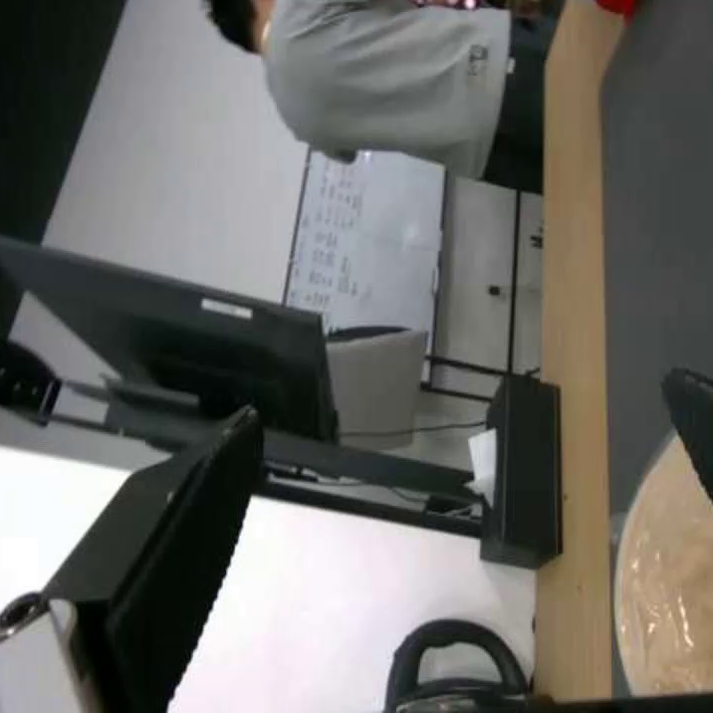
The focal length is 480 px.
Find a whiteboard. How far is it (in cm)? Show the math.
Pixel: (368, 236)
Edge pixels: (295, 233), (438, 256)
Span in the image = sqrt((438 - 295)**2 + (256 - 233)**2) = 145 px
Real span ~ 87.7 cm
Depth = focal length * real span / span in the image = 480 * 87.7 / 145 = 290.3 cm
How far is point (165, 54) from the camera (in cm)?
325.0
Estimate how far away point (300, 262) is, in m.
2.86
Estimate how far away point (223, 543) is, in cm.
10.1
